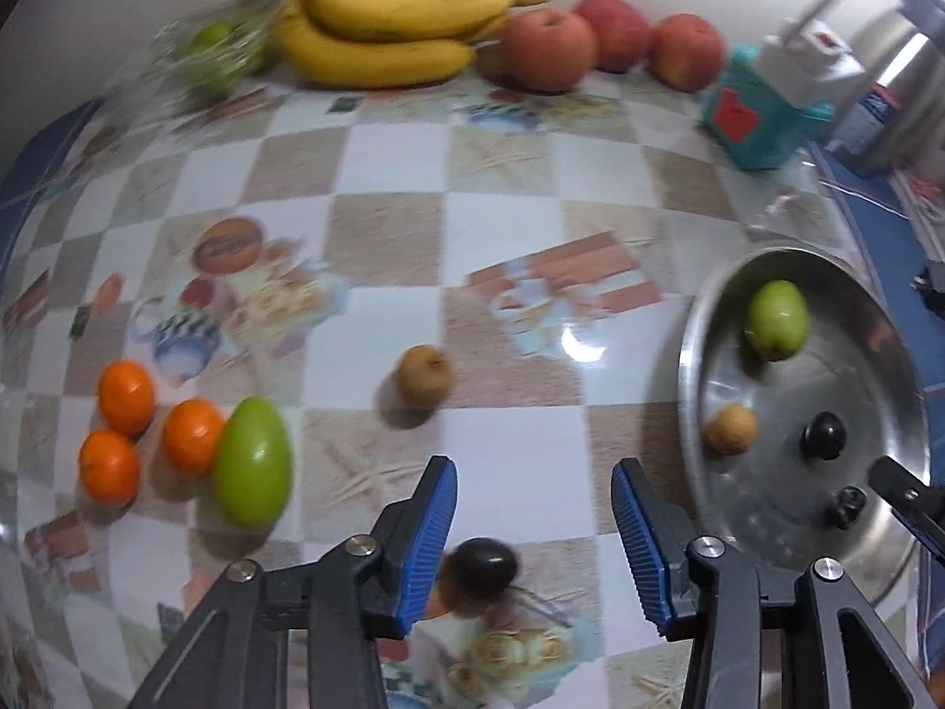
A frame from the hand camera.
Q1. For this image, determine the depth of the small brown fruit @ (422, 373).
A) 16 centimetres
B) 7 centimetres
A1. A) 16 centimetres

Q2. Tell me if the small brown fruit @ (422, 373) is wider than 1 centimetre.
A) Yes
B) No
A2. A) Yes

Q3. How far off is the big green fruit @ (252, 468) from whoever took this picture?
A) 20 centimetres
B) 6 centimetres
C) 8 centimetres
D) 13 centimetres
A3. D) 13 centimetres

